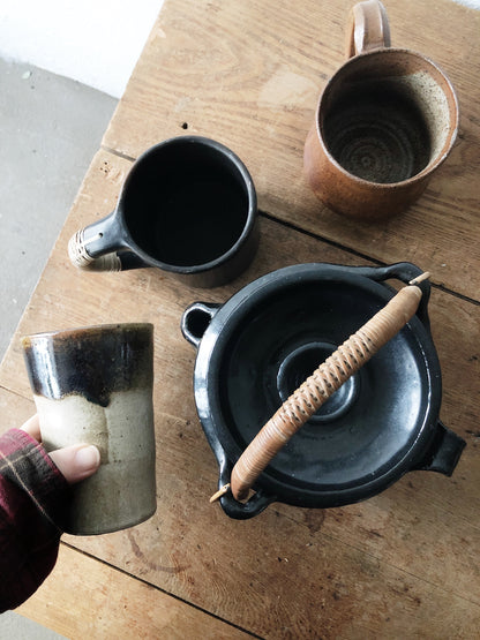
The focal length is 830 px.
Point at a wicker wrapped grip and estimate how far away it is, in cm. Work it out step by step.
Location: (322, 386)
Edge pixels: (214, 499), (426, 273)
Size in the image = √((426 − 214)² + (499 − 273)²) = 310 px
Actual size ≈ 16.3 cm
Depth = focal length × actual size / size in the image = 830 × 16.3 / 310 = 43.6 cm
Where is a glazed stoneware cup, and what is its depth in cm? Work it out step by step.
Location: (100, 416)
Edge pixels: (82, 329), (121, 527)
Size in the image = √((121 − 82)² + (527 − 329)²) = 202 px
Actual size ≈ 12.2 cm
Depth = focal length × actual size / size in the image = 830 × 12.2 / 202 = 50.1 cm
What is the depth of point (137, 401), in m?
0.515
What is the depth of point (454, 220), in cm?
58.6
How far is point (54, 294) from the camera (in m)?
0.603
